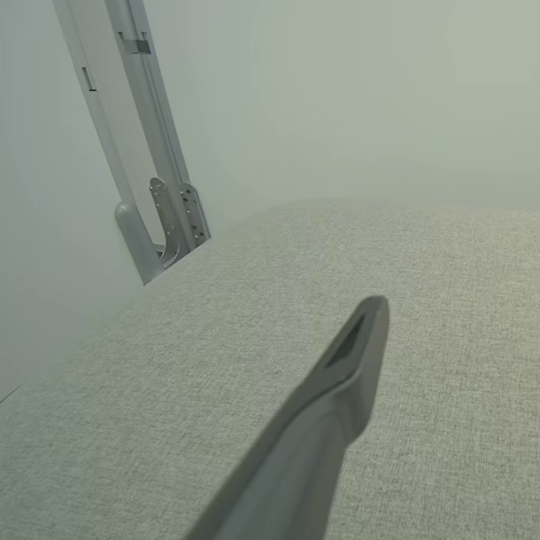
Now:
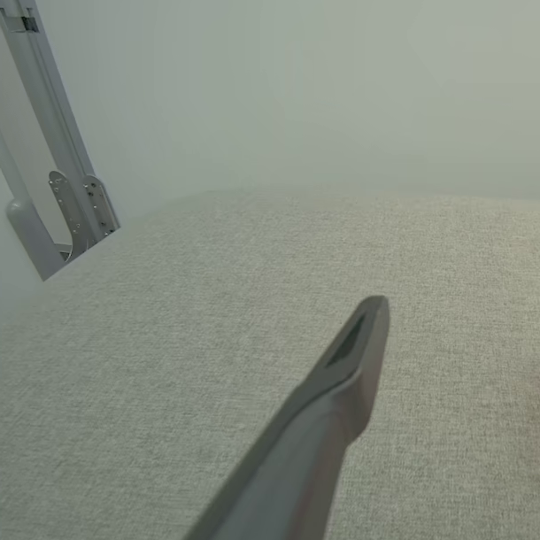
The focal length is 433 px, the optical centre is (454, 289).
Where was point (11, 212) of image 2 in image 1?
[118, 214]
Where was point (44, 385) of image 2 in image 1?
[169, 366]
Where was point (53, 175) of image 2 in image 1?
[153, 181]
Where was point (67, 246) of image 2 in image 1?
[161, 246]
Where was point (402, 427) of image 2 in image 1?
[484, 425]
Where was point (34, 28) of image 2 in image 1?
[146, 50]
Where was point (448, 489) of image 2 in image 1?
[528, 485]
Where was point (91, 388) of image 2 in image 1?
[209, 371]
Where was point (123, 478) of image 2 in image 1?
[240, 450]
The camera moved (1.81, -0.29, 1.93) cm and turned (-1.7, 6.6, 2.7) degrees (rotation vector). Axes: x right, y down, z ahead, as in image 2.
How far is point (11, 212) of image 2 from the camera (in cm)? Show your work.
Same point in image 1: (118, 214)
Lens distortion: too large to triangulate
Depth ≈ 64.0 cm
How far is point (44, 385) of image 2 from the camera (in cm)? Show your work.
Same point in image 1: (169, 366)
Lens distortion: too large to triangulate
Depth ≈ 22.3 cm
